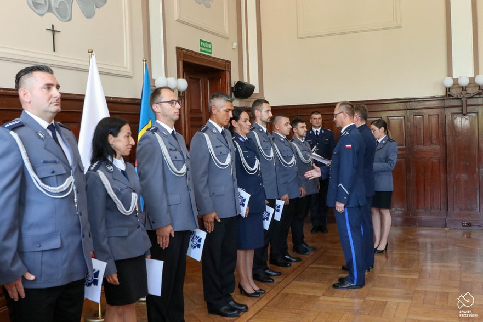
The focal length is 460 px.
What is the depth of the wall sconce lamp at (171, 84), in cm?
506.6
